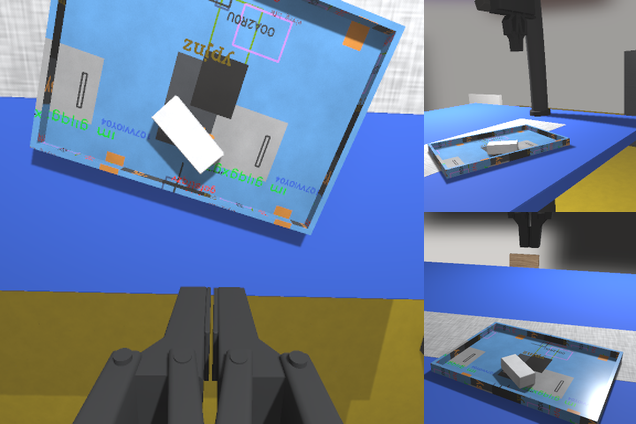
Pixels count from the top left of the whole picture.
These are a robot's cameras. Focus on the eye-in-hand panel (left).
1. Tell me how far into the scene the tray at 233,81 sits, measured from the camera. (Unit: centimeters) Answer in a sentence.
From where the picture was taken, the tray at 233,81 is about 30.9 centimetres away.
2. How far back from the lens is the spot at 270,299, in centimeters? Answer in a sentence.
The camera is separated from the spot at 270,299 by 136.2 centimetres.
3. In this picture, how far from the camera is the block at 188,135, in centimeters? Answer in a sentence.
The image puts the block at 188,135 at a depth of 30.4 centimetres.
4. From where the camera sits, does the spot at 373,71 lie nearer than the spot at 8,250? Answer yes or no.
yes
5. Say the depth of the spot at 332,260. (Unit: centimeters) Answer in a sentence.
The z-distance from the camera to the spot at 332,260 is 37.3 centimetres.
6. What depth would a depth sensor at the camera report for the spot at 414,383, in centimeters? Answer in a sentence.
The spot at 414,383 sits 150.2 centimetres from the camera.
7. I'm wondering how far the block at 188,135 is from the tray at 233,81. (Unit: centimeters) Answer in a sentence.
The 3D distance between the tray at 233,81 and the block at 188,135 comes to 7.0 centimetres.
